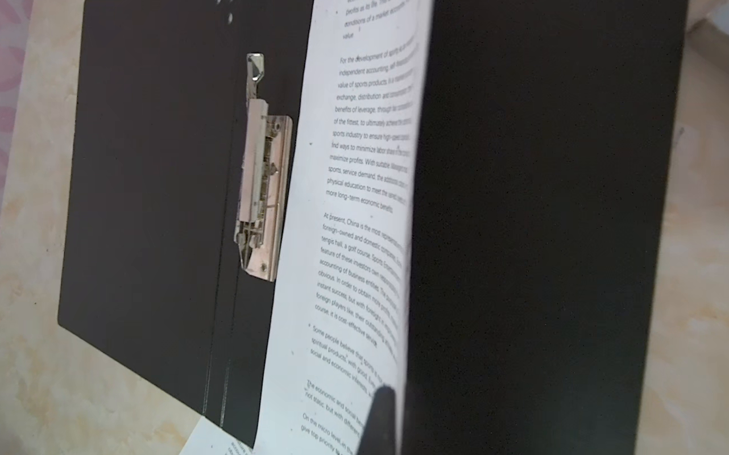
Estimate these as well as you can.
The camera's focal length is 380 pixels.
I'd like the distance from the camera to the spot at 58,217. Reply in plain English. About 42.3 centimetres.
farther from camera: the spot at 642,195 or the spot at 487,22? Reply in plain English. The spot at 487,22 is the farther one.
the camera and the spot at 137,253 less than 20 centimetres apart? No
